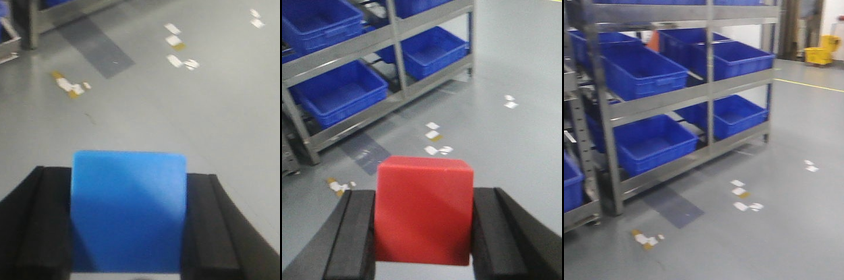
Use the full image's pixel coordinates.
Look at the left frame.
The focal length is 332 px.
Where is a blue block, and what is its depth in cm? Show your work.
Location: (130, 209)
Opposite edges: (127, 272), (129, 152)
Span in pixels = √((129 − 127)² + (272 − 152)²) = 120 px
True span ≈ 3.9 cm
Depth = focal length × true span ÷ span in pixels = 332 × 3.9 ÷ 120 = 10.8 cm
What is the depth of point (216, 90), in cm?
142.6
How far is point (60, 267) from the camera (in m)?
0.074
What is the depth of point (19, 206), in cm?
8.8
